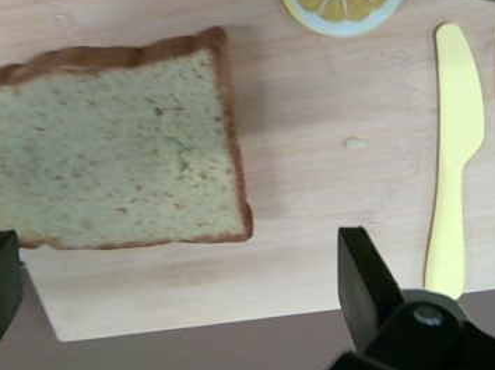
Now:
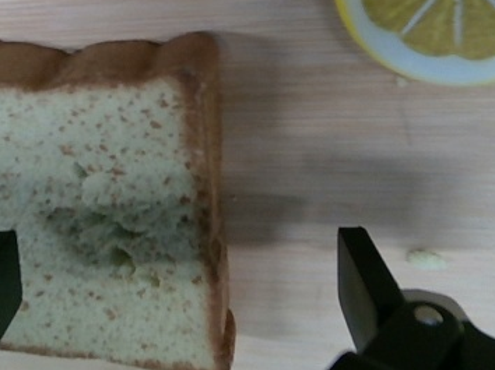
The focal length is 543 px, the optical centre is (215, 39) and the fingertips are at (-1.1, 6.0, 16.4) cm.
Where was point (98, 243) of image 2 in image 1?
[170, 157]
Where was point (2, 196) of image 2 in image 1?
[112, 136]
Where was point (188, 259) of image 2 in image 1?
[222, 157]
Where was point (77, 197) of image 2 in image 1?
[157, 129]
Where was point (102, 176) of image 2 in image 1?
[171, 113]
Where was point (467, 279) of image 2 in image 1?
[380, 152]
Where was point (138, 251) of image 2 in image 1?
[193, 157]
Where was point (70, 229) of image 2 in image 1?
[153, 150]
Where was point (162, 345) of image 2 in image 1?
[211, 222]
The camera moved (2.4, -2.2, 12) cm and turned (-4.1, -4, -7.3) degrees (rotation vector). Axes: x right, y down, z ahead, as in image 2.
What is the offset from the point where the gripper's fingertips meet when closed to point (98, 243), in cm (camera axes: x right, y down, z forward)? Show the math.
Same point in image 1: (170, 157)
Lens distortion: small
Corrected for the turn = (170, 157) rotated by (4.1, 4, 7.3) degrees = (196, 112)
Parallax in y = 112 - 243 = -131 px
Pixels from centre = 112 - 39 = 73 px
Depth = (focal length * move down - pixels from centre * move ahead) / parallax = (543 * (-2.2) - 73 * 12) / (-131) = (-1194.6 - 876) / (-131) = -2070.6 / (-131) = 15.8 cm
Right of the camera = (x - centre x) * depth / focal length = (98 - 215) * 15.8 / 543 = -3.4 cm
Down from the camera = (y - centre y) * depth / focal length = (243 - 39) * 15.8 / 543 = 5.9 cm
Offset = (right, down, depth) - fingertips = (-3.4, 5.9, 15.8) - (-1.1, 6.0, 16.4) = (-2.3, -0.1, -0.6) cm
Between the fingers? maybe
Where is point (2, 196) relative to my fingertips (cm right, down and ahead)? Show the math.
Same point in image 1: (112, 136)
Lens distortion: small
Corrected for the turn = (112, 136) rotated by (4.1, 4, 7.3) degrees = (143, 84)
Parallax in x = 143 - 2 = 141 px
Pixels from centre = 143 - 215 = -72 px
Depth = (focal length * move right - pixels from centre * move ahead) / parallax = (543 * 2.4 - (-72) * 12) / 141 = (1303.2 - (-864)) / 141 = 2167.2 / 141 = 15.4 cm
Right of the camera = (x - centre x) * depth / focal length = (2 - 215) * 15.4 / 543 = -6.0 cm
Down from the camera = (y - centre y) * depth / focal length = (196 - 39) * 15.4 / 543 = 4.5 cm
Offset = (right, down, depth) - fingertips = (-6.0, 4.5, 15.4) - (-1.1, 6.0, 16.4) = (-4.9, -1.5, -1.0) cm
Between the fingers? maybe
